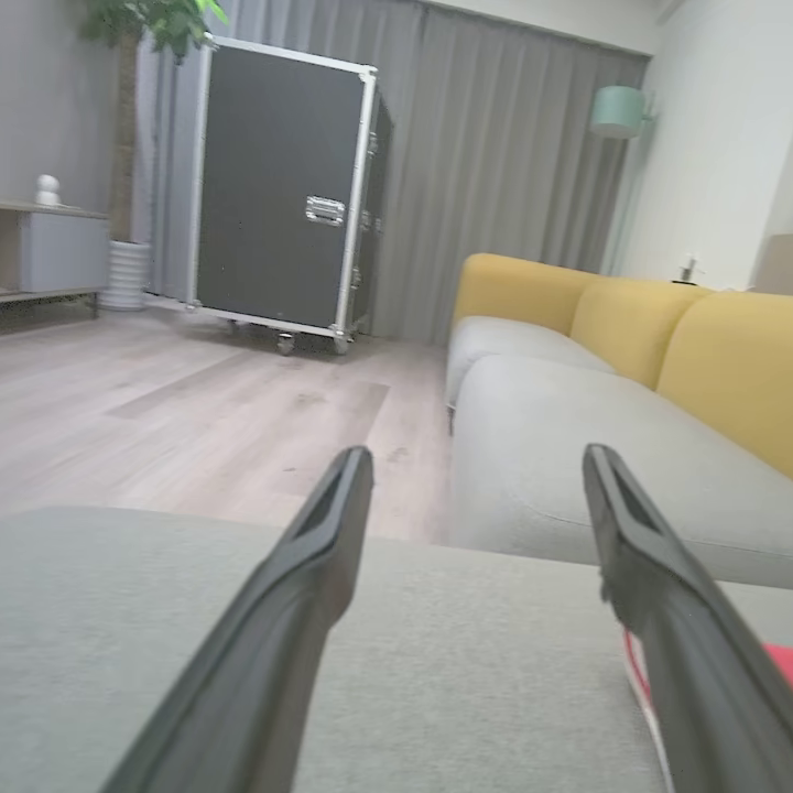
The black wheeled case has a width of 2.4 ft.
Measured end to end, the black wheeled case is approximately 3.9 ft.
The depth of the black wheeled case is 7.8 ft.
